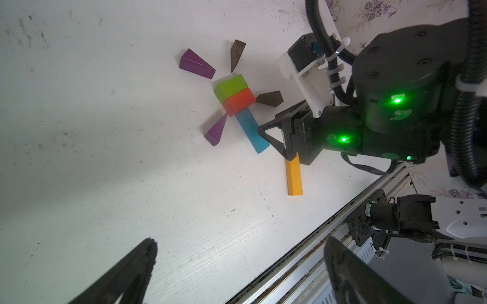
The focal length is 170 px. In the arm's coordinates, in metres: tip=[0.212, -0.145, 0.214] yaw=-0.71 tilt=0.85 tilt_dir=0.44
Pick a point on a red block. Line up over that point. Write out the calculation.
Red block: pixel (242, 99)
Where the gripper would land: (186, 219)
Gap right in the image ~ 0.084 m
Gap up in the image ~ 0.207 m
Image right, in the arm's axes = (cos(yaw), sin(yaw)) = (cos(-0.71), sin(-0.71)) = (0.758, -0.652)
Image up, in the arm's axes = (-sin(yaw), cos(yaw)) = (0.652, 0.758)
Move = gap right * image right + gap up * image up = 0.084 * (0.758, -0.652) + 0.207 * (0.652, 0.758) = (0.199, 0.102) m
New position = tip + move = (0.212, -0.145) + (0.199, 0.102) = (0.411, -0.043) m
Distance to move = sqrt(0.199**2 + 0.102**2) = 0.224 m
Lined up before moving (within 0.02 m)? 0.224 >= 0.02, so no
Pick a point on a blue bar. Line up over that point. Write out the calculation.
Blue bar: pixel (244, 116)
Where the gripper would land: (186, 219)
Gap right in the image ~ 0.096 m
Gap up in the image ~ 0.183 m
Image right, in the arm's axes = (cos(yaw), sin(yaw)) = (cos(-0.71), sin(-0.71)) = (0.758, -0.652)
Image up, in the arm's axes = (-sin(yaw), cos(yaw)) = (0.652, 0.758)
Move = gap right * image right + gap up * image up = 0.096 * (0.758, -0.652) + 0.183 * (0.652, 0.758) = (0.192, 0.076) m
New position = tip + move = (0.212, -0.145) + (0.192, 0.076) = (0.404, -0.069) m
Distance to move = sqrt(0.192**2 + 0.076**2) = 0.206 m
Lined up before moving (within 0.02 m)? 0.206 >= 0.02, so no
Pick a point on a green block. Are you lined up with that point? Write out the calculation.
Green block: pixel (236, 84)
Where the gripper would land: (186, 219)
Gap right in the image ~ 0.069 m
Gap up in the image ~ 0.234 m
Image right, in the arm's axes = (cos(yaw), sin(yaw)) = (cos(-0.71), sin(-0.71)) = (0.758, -0.652)
Image up, in the arm's axes = (-sin(yaw), cos(yaw)) = (0.652, 0.758)
Move = gap right * image right + gap up * image up = 0.069 * (0.758, -0.652) + 0.234 * (0.652, 0.758) = (0.205, 0.132) m
New position = tip + move = (0.212, -0.145) + (0.205, 0.132) = (0.417, -0.013) m
Distance to move = sqrt(0.205**2 + 0.132**2) = 0.244 m
Lined up (within 0.02 m)? 0.244 >= 0.02, so no
